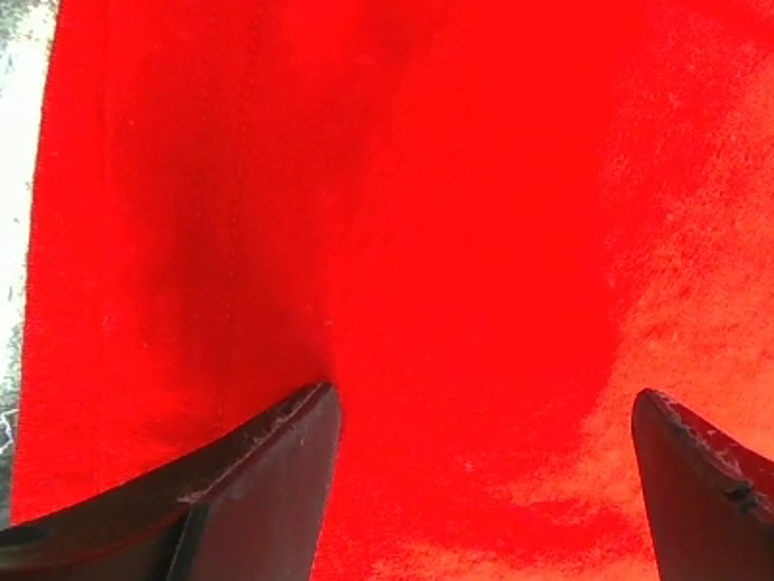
### I need the approach-axis distance from the fingertips to the red cloth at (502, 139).
A: 16.3 centimetres B: 9.8 centimetres C: 5.9 centimetres D: 3.5 centimetres
D

### State the lateral offset of the red cloth with respect to the gripper tips.
right: 0.4 centimetres

